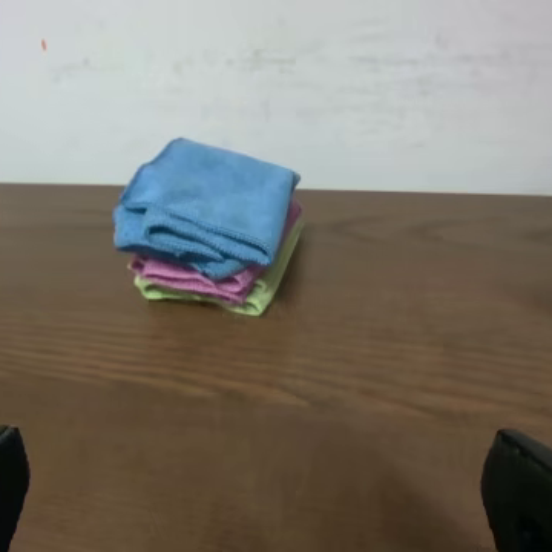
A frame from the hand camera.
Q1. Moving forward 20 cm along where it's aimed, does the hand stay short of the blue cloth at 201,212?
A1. Yep

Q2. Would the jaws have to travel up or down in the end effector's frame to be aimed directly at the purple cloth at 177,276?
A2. Down

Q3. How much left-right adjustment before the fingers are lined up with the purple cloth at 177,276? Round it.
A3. 6 cm left

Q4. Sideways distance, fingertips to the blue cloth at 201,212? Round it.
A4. 4 cm left

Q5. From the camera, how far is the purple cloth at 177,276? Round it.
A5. Around 39 cm

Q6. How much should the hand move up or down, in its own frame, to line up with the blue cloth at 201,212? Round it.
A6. 5 cm down

